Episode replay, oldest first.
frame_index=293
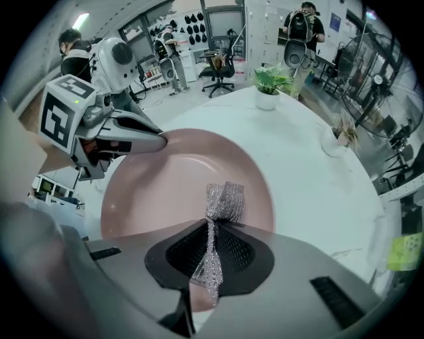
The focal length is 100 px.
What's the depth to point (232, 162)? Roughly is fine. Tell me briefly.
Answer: About 141 millimeters.
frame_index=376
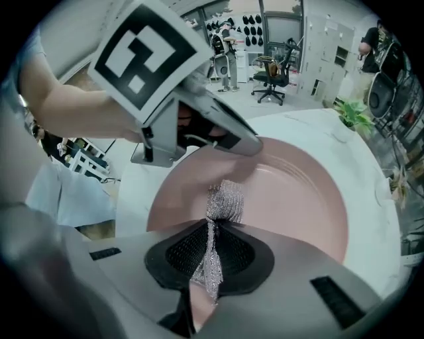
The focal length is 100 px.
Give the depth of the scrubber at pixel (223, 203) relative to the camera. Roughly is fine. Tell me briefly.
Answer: Depth: 105 millimeters.
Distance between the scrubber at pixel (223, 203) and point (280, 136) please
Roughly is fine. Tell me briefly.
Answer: Just about 172 millimeters.
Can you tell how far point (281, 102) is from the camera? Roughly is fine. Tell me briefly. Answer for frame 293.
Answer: 218 millimeters or so.
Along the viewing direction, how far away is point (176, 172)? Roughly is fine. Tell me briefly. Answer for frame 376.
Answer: About 136 millimeters.
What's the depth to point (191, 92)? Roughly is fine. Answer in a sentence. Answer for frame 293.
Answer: Its depth is about 1836 millimeters.
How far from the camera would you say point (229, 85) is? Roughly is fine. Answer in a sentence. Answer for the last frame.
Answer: The camera is 1876 millimeters from point (229, 85).
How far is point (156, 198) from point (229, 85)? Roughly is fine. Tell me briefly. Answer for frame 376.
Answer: Around 2716 millimeters.
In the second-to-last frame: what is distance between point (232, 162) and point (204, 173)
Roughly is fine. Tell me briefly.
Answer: Around 47 millimeters.
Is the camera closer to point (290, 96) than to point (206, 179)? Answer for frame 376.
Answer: No
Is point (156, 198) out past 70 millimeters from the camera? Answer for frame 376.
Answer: Yes
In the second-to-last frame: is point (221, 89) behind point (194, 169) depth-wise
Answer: Yes
